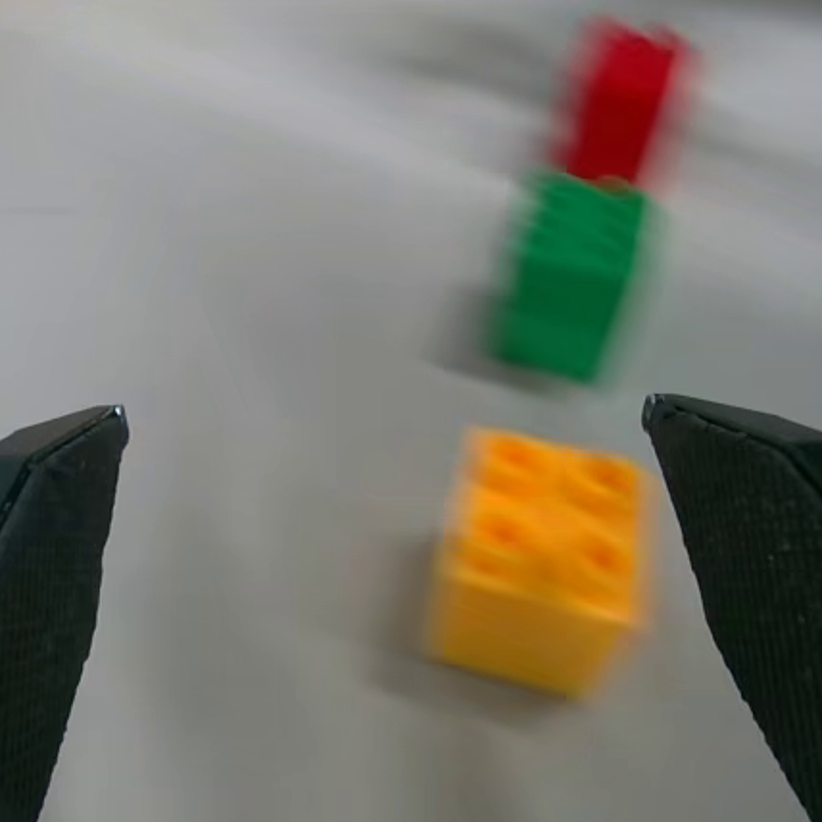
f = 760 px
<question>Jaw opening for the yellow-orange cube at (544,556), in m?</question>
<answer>roughly 0.032 m</answer>
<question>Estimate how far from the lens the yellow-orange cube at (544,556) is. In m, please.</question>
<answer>roughly 0.121 m</answer>
